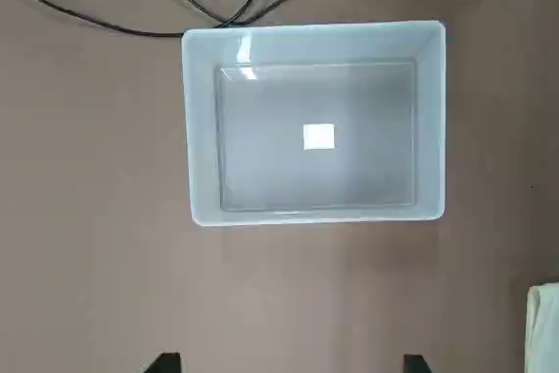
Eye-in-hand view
the small white label located at column 318, row 136 width (real): 0.05 metres
the small white label located at column 318, row 136 depth from viewpoint: 0.57 metres
